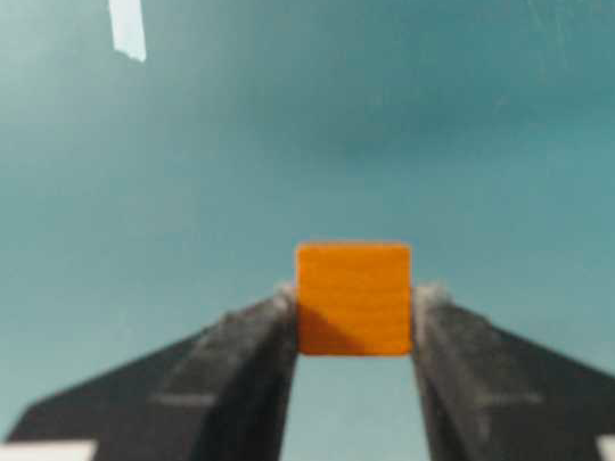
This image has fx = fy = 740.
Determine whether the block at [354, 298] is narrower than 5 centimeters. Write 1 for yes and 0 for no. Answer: 1
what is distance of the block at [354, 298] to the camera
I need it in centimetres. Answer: 15.2 centimeters, roughly.
